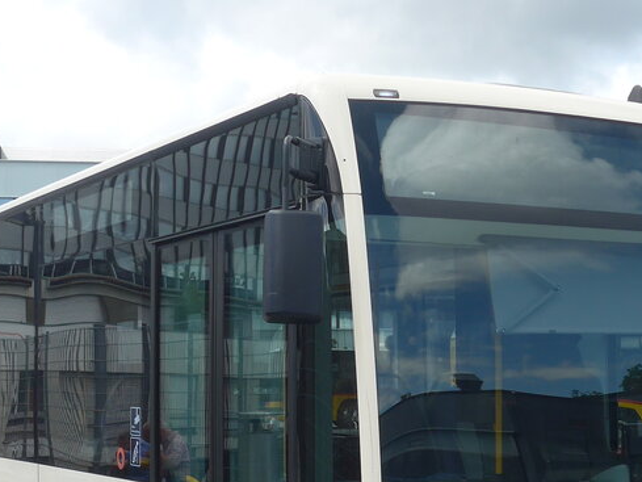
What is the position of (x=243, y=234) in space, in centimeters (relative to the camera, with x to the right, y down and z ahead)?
(-33, -3, 594)

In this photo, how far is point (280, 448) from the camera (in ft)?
17.7

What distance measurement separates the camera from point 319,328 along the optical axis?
205 inches

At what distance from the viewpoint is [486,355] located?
5.31 metres

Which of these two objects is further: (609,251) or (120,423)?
(120,423)

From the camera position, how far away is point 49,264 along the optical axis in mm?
8394

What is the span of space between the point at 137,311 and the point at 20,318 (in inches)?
84.8

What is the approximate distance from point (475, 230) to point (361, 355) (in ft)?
2.41

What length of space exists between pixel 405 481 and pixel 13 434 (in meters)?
4.45

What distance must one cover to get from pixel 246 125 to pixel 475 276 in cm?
128

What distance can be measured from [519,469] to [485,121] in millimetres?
1423

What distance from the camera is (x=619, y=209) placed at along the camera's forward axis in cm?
582

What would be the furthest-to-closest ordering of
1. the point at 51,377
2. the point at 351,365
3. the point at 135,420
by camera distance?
the point at 51,377
the point at 135,420
the point at 351,365

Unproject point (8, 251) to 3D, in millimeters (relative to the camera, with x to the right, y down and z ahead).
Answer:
(-2025, 76, 9214)

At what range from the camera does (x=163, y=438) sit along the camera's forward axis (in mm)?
6562

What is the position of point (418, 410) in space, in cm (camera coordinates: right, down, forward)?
(36, 63, 516)

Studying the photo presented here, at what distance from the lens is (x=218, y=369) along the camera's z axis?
6.03 metres

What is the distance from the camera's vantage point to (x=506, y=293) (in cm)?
545

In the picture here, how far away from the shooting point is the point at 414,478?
5.09 metres

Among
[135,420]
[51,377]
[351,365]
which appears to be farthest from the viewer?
[51,377]

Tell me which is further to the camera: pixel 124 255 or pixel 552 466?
pixel 124 255

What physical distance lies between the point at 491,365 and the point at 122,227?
2.62 meters
